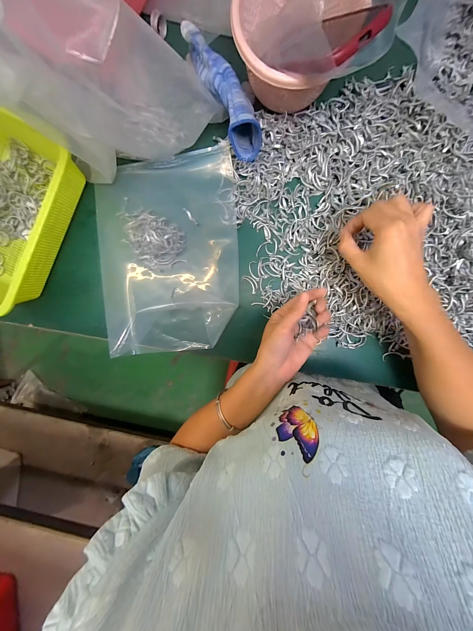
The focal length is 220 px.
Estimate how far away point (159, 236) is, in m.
0.332
